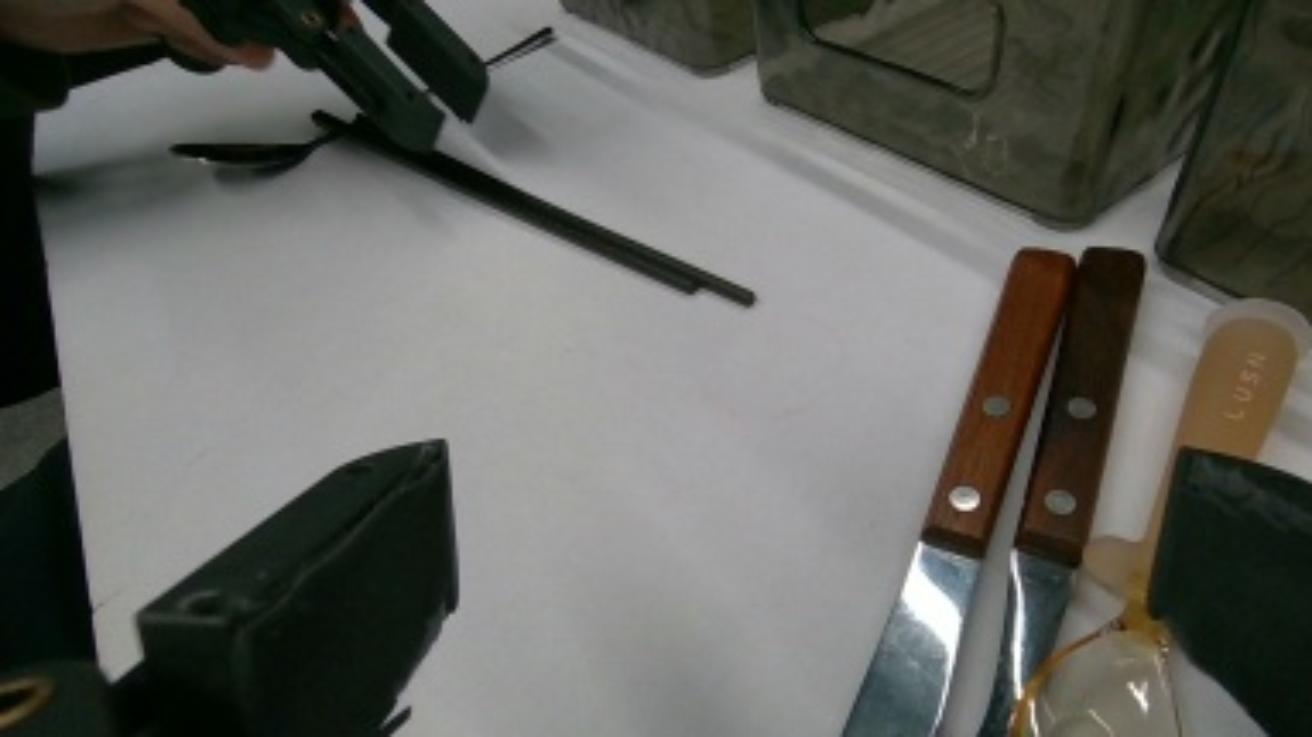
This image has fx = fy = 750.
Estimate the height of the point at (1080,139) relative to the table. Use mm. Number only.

29

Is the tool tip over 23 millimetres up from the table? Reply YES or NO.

YES

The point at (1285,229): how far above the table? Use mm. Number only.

24

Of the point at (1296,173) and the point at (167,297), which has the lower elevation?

point at (167,297)

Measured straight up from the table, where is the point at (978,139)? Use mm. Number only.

19

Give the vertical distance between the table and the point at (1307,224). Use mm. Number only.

27

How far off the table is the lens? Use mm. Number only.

140

